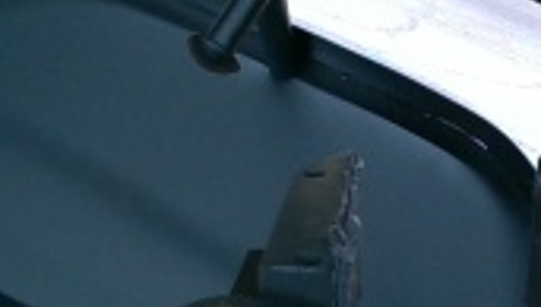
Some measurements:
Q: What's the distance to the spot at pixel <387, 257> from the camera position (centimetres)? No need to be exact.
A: 28 cm
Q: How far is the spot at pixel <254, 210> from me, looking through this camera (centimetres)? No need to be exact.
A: 29 cm
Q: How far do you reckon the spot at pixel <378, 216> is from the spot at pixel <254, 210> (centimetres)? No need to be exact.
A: 5 cm
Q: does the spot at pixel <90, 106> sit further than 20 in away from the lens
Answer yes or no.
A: no
